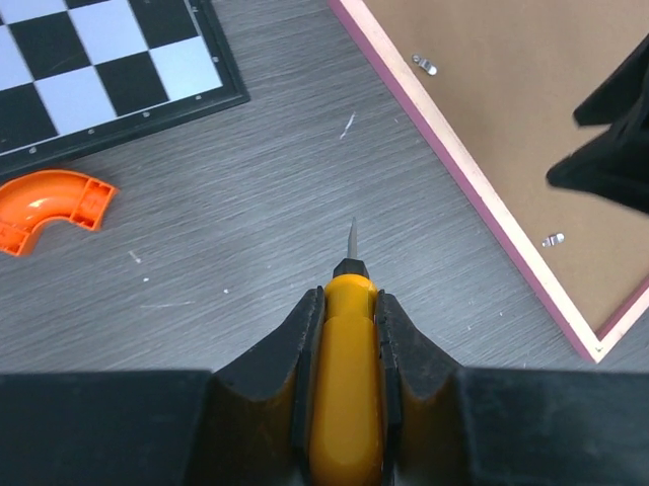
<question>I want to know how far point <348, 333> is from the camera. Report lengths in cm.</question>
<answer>Its depth is about 10 centimetres.</answer>
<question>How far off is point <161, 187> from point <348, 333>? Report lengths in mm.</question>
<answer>Best guess: 256 millimetres.</answer>
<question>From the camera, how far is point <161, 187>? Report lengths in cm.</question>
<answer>That's 32 centimetres.</answer>
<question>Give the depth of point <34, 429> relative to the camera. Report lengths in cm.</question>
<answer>About 3 centimetres.</answer>
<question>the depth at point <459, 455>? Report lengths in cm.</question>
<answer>Estimated at 3 centimetres.</answer>
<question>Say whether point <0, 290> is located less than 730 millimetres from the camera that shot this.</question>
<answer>yep</answer>
